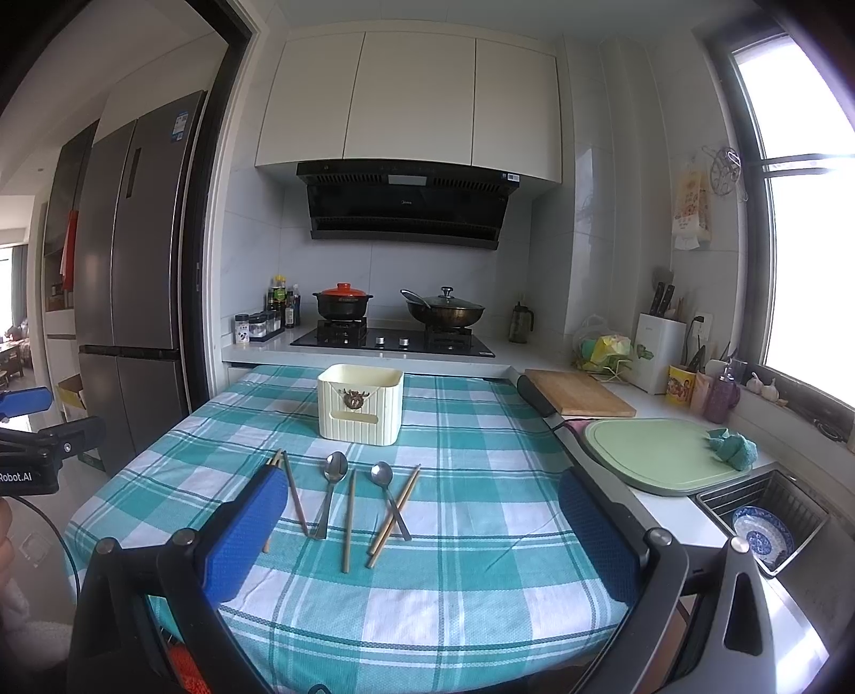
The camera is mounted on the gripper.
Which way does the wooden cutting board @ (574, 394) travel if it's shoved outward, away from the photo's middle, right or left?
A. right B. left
A.
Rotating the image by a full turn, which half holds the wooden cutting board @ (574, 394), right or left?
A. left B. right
B.
